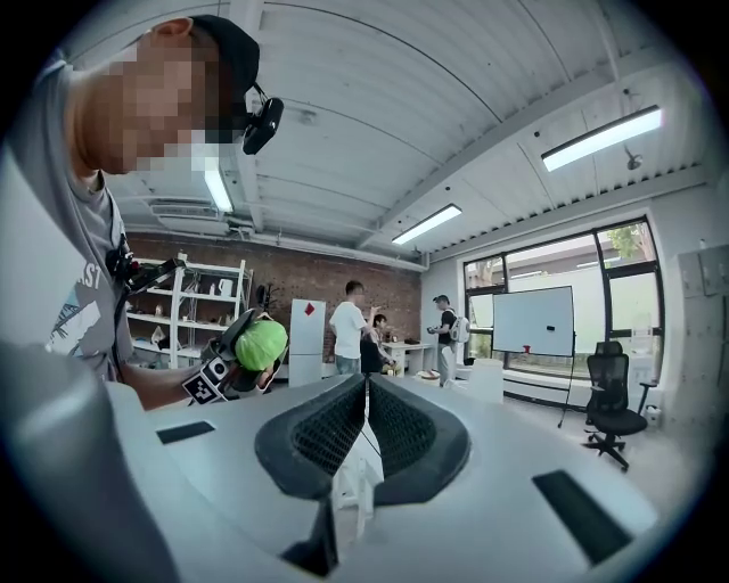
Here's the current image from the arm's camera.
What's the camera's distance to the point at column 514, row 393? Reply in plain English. Depth: 6.7 feet.
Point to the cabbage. column 261, row 343
